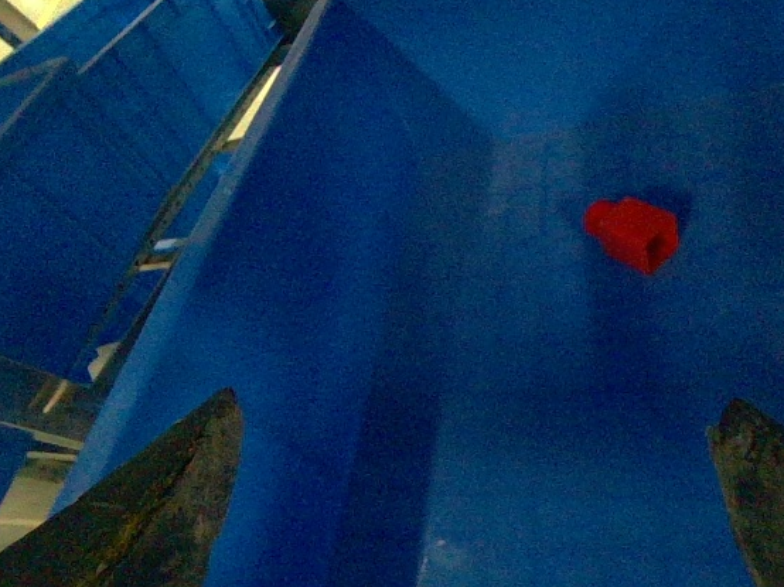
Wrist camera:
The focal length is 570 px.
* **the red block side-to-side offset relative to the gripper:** Right 122 mm.
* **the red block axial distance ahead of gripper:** 254 mm.
